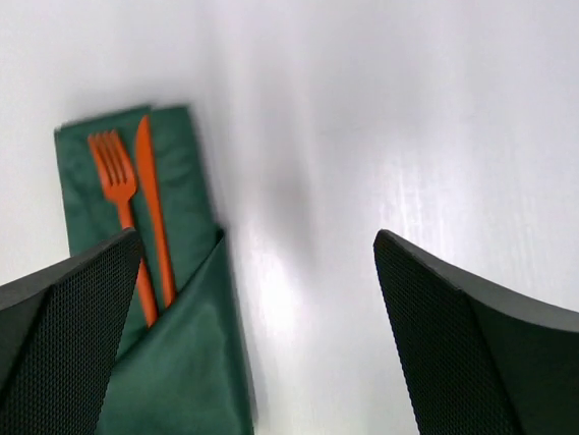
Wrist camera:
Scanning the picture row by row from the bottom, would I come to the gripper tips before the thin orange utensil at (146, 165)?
Yes.
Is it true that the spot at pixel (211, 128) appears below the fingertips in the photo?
No.
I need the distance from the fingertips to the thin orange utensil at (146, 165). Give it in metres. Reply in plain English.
About 0.144 metres.
